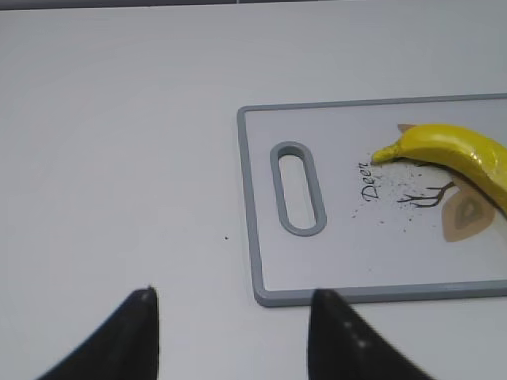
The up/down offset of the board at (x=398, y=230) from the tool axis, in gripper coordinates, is 99 millimetres down.
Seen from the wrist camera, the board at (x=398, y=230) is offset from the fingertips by 141 millimetres right.
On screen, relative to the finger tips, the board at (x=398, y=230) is higher.
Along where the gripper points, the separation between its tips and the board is 274 millimetres.
